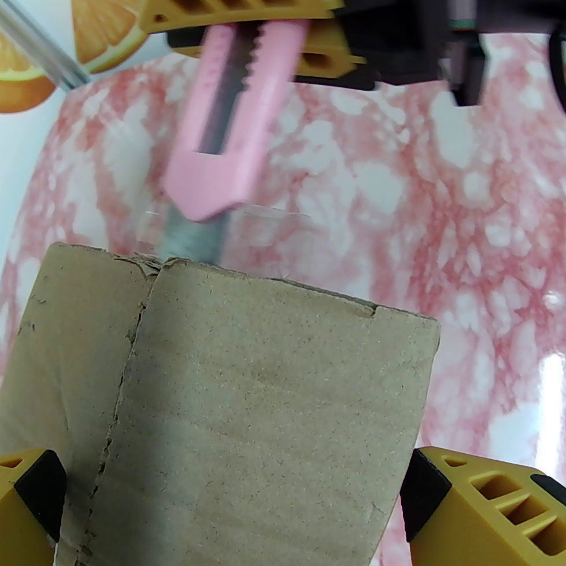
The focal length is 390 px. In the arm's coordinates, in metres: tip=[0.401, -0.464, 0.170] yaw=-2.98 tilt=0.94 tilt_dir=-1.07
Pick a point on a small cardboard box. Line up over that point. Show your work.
Small cardboard box: pixel (247, 391)
Spot straight below the gripper: (210, 464)
Offset right in the picture ≈ 0.016 m
Offset up in the picture ≈ 0.017 m
Picture right, in the arm's axes = (cos(yaw), sin(yaw)) = (cos(-2.98), sin(-2.98)) = (-0.987, -0.161)
Picture up, in the arm's axes = (-sin(yaw), cos(yaw)) = (0.161, -0.987)
Move = offset right × picture right + offset up × picture up = 0.016 × (-0.987, -0.161) + 0.017 × (0.161, -0.987) = (-0.013, -0.019) m
Goal = tip + move = (0.401, -0.464) + (-0.013, -0.019) = (0.388, -0.483) m
Length of the move = √((-0.013)² + (-0.019)²) = 0.023 m
Lined up already (within 0.02 m)? 0.023 ≥ 0.02, so no
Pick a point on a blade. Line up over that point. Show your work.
Blade: pixel (195, 240)
Spot straight below the gripper: (210, 464)
Offset right in the picture ≈ 0.005 m, after correcting for the viewing angle (in raw pixels, the point is left of the landing spot)
Offset up in the picture ≈ 0.054 m
Picture right, in the arm's axes = (cos(yaw), sin(yaw)) = (cos(-2.98), sin(-2.98)) = (-0.987, -0.161)
Picture up, in the arm's axes = (-sin(yaw), cos(yaw)) = (0.161, -0.987)
Move = offset right × picture right + offset up × picture up = 0.005 × (-0.987, -0.161) + 0.054 × (0.161, -0.987) = (0.004, -0.054) m
Goal = tip + move = (0.401, -0.464) + (0.004, -0.054) = (0.405, -0.518) m
Length of the move = √(0.004² + (-0.054)²) = 0.054 m
Lined up already (within 0.02 m)? 0.054 ≥ 0.02, so no
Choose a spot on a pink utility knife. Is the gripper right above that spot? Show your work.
Pink utility knife: pixel (228, 160)
Spot straight below the gripper: (210, 464)
Offset right in the picture ≈ 0.018 m
Offset up in the picture ≈ 0.068 m
Picture right, in the arm's axes = (cos(yaw), sin(yaw)) = (cos(-2.98), sin(-2.98)) = (-0.987, -0.161)
Picture up, in the arm's axes = (-sin(yaw), cos(yaw)) = (0.161, -0.987)
Move = offset right × picture right + offset up × picture up = 0.018 × (-0.987, -0.161) + 0.068 × (0.161, -0.987) = (-0.007, -0.070) m
Goal = tip + move = (0.401, -0.464) + (-0.007, -0.070) = (0.394, -0.534) m
Length of the move = √((-0.007)² + (-0.070)²) = 0.070 m
Lined up (within 0.02 m)? 0.070 ≥ 0.02, so no
